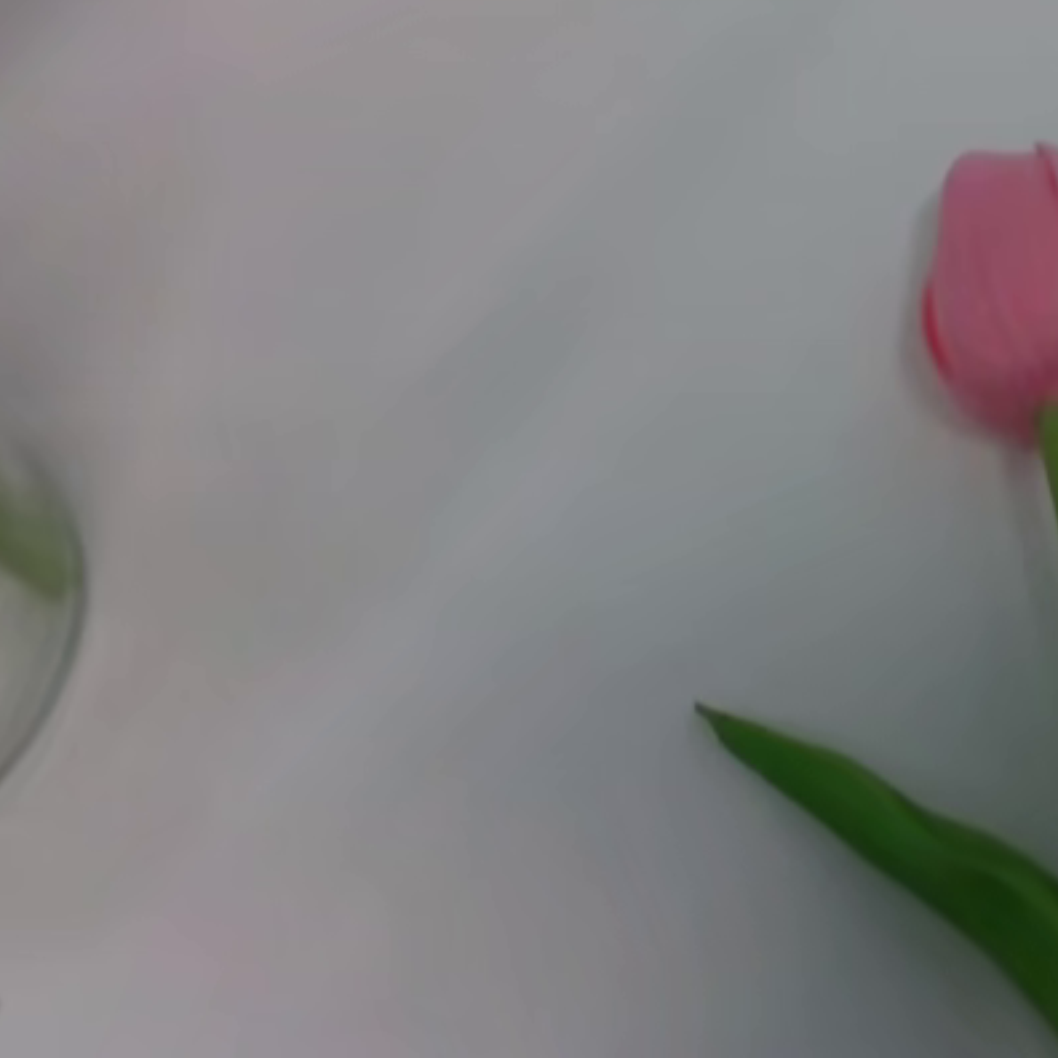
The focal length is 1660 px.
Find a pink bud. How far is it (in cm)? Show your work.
Position in the image: (1035, 287)
Endpoints: (998, 152), (1053, 400)
Apparent size = sqrt((1053 - 998)^2 + (400 - 152)^2) = 254 px
Physical size ≈ 4.0 cm
Distance = focal length * physical size / apparent size = 1660 * 4.0 / 254 = 26.1 cm
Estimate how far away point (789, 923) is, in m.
0.233
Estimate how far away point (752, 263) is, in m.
0.279
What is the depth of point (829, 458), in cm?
26.4
